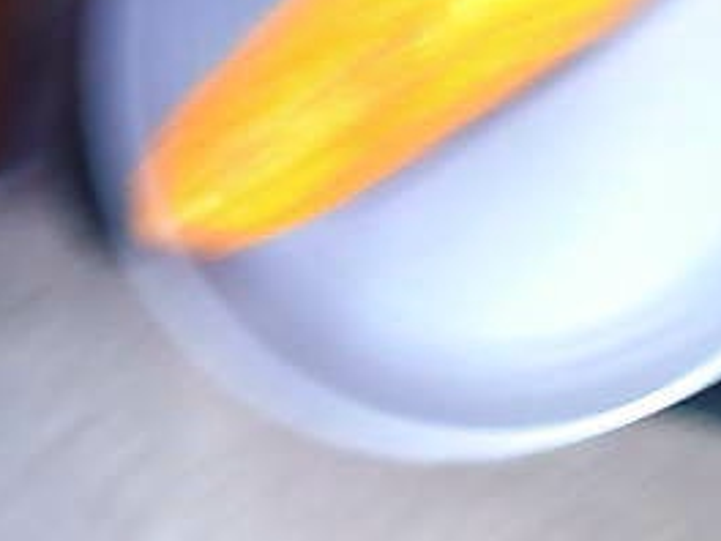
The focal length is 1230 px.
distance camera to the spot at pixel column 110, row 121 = 12.9 inches
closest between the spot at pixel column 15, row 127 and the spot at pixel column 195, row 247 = the spot at pixel column 195, row 247
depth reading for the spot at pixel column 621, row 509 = 11.0 inches
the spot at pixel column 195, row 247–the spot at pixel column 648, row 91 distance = 4.7 inches
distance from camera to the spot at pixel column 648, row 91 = 11.1 inches
